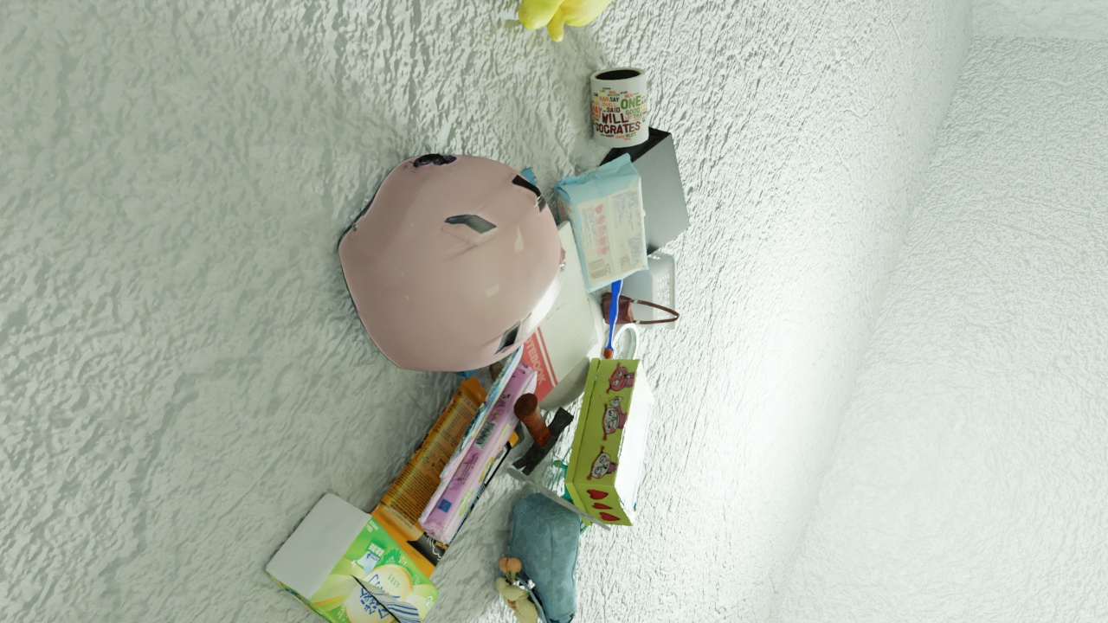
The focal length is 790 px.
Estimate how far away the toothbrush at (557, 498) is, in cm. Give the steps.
Edges: (508, 467), (609, 526)
True span across the view ≈ 15.9 cm
Span in the image = √((609 − 508)² + (526 − 467)²) = 117 px
Depth = focal length × true span / span in the image = 790 × 15.9 / 117 = 107.4 cm
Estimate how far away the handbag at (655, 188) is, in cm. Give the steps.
Edges: (612, 148), (664, 246)
True span across the view ≈ 16.4 cm
Span in the image = √((664 − 612)² + (246 − 148)²) = 111 px
Depth = focal length × true span / span in the image = 790 × 16.4 / 111 = 116.7 cm
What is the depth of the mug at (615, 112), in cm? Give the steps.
Edges: (618, 68), (618, 147)
True span across the view ≈ 11.0 cm
Span in the image = 147 − 68 = 79 px
Depth = focal length × true span / span in the image = 790 × 11.0 / 79 = 110.0 cm
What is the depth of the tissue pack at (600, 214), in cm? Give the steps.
Edges: (590, 170), (628, 275)
True span across the view ≈ 15.4 cm
Span in the image = √((628 − 590)² + (275 − 170)²) = 112 px
Depth = focal length × true span / span in the image = 790 × 15.4 / 112 = 108.6 cm
